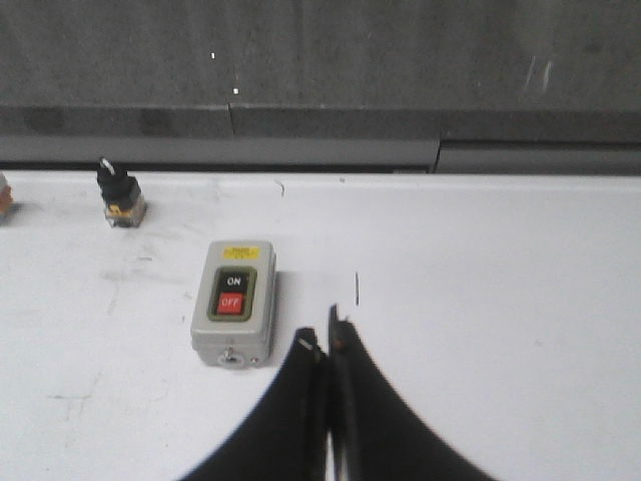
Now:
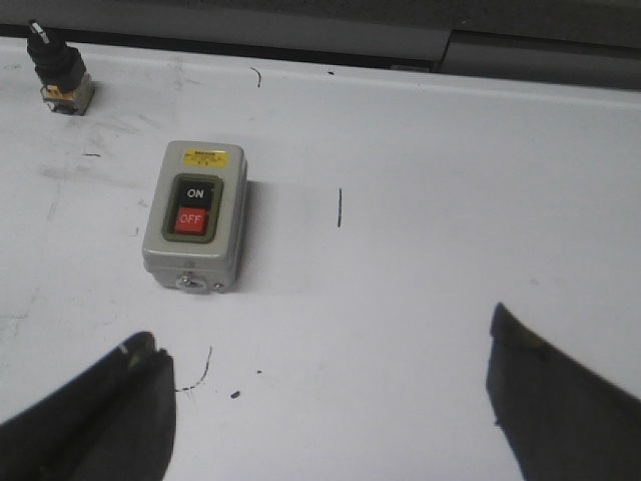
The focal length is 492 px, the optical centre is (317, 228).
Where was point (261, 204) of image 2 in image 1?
[288, 291]
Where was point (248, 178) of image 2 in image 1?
[277, 269]
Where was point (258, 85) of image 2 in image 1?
[282, 195]
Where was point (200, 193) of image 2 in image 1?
[238, 281]
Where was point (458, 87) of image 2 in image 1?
[451, 185]
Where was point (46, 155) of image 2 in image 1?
[107, 262]
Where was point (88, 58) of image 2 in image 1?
[143, 183]
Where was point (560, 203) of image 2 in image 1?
[553, 275]
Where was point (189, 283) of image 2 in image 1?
[230, 358]
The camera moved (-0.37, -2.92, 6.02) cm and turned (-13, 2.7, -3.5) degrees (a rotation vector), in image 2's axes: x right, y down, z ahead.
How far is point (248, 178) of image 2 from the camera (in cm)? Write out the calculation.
Same point in image 1: (277, 269)
Lens distortion: small
Corrected for the turn = (277, 269) rotated by (13, -2.7, 3.5) degrees = (254, 153)
Shift in y = 153 - 178 = -25 px
Pixels from centre = 153 - 228 = -75 px
Depth = (focal length × move down - pixels from centre × move ahead) / shift = (492 × (-2.92) - (-75) × 6.02) / (-25) = (-1436.64 - (-451.5)) / (-25) = -985.14 / (-25) = 39.4 cm
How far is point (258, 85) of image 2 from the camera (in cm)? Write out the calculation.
Same point in image 1: (282, 195)
Lens distortion: small
Corrected for the turn = (282, 195) rotated by (13, -2.7, 3.5) degrees = (262, 76)
Shift in y = 76 - 85 = -9 px, too small to triangulate
Depth by eye ≈ 46.1 cm
